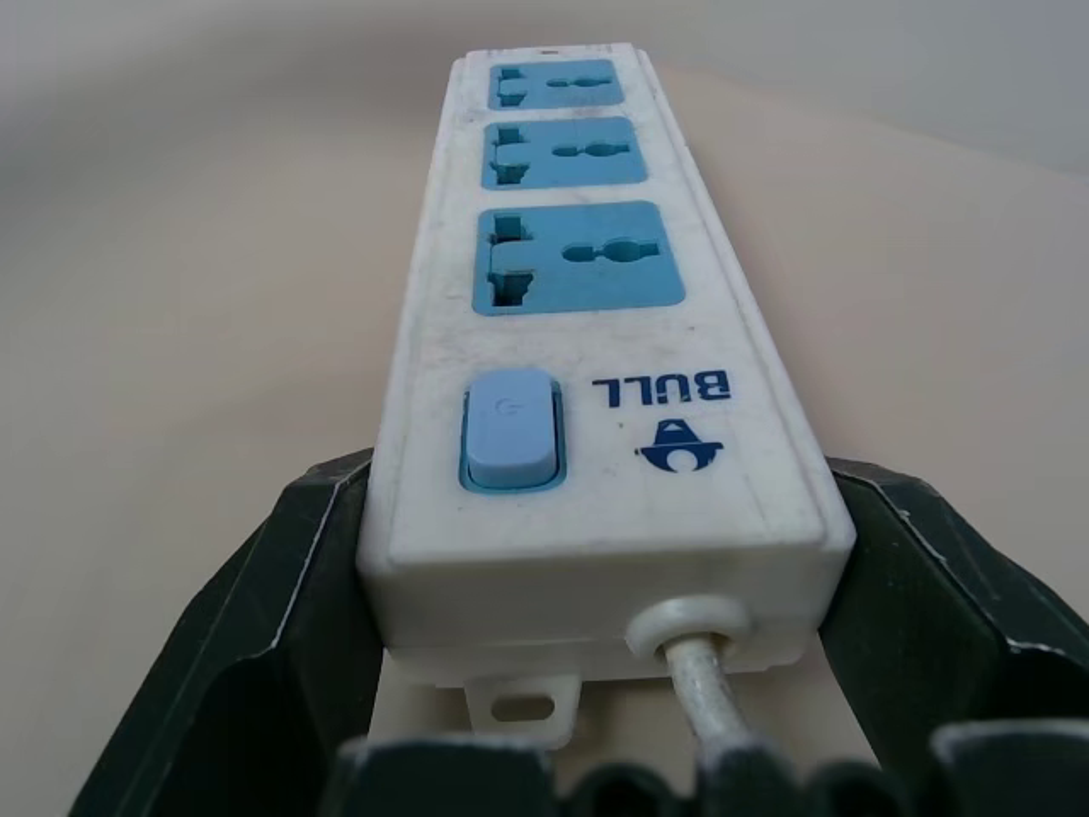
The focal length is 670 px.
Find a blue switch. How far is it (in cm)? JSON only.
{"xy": [513, 455], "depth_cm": 7.7}
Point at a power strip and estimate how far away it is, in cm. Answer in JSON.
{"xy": [603, 485], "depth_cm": 7.7}
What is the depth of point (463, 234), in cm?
12.0
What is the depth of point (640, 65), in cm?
17.8
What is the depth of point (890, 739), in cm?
7.0
